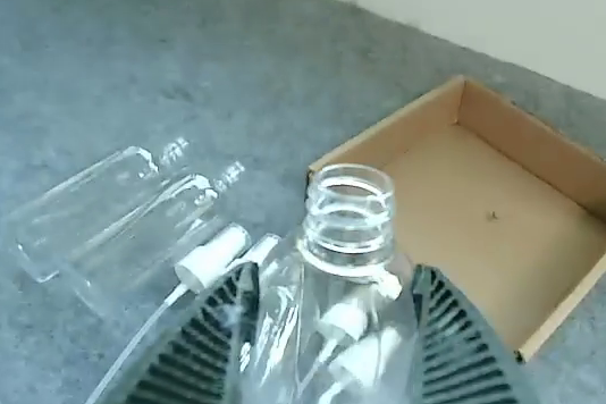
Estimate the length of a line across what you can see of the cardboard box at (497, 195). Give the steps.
Real span ≈ 15.4 cm
Opposite edges: (399, 111), (596, 280)
Span in pixels = √((596 - 399)² + (280 - 111)²) = 260 px
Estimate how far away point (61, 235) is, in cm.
29.8
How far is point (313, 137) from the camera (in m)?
0.373
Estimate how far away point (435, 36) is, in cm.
48.0
